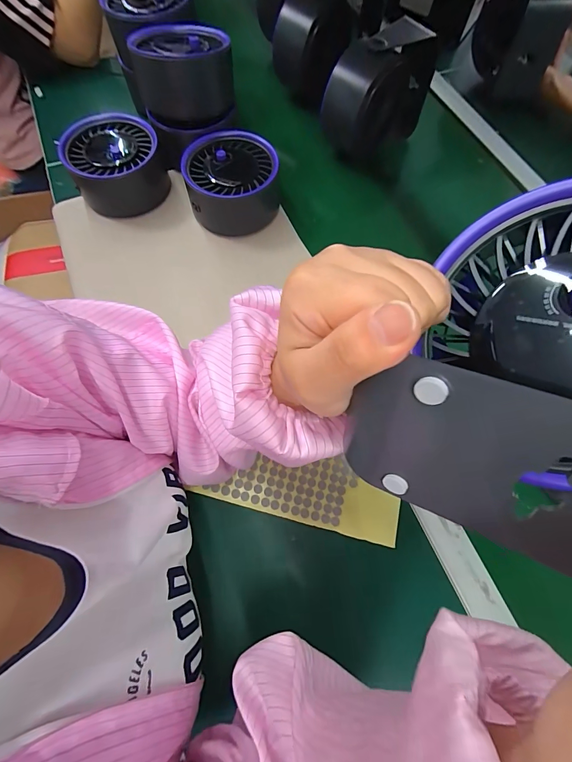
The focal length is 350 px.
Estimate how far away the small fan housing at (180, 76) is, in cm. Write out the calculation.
Endpoints: (133, 76), (233, 76)
Physical span: about 14.7 cm
Span in the image = 233 - 133 = 100 px
Distance = focal length * physical span / span in the image = 350 * 14.7 / 100 = 51.5 cm
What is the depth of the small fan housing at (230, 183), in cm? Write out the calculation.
Endpoints: (231, 129), (231, 238)
Physical span: about 16.6 cm
Span in the image = 238 - 129 = 109 px
Distance = focal length * physical span / span in the image = 350 * 16.6 / 109 = 53.3 cm
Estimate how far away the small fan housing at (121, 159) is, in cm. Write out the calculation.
Endpoints: (59, 159), (161, 159)
Physical span: about 16.1 cm
Span in the image = 161 - 59 = 102 px
Distance = focal length * physical span / span in the image = 350 * 16.1 / 102 = 55.2 cm
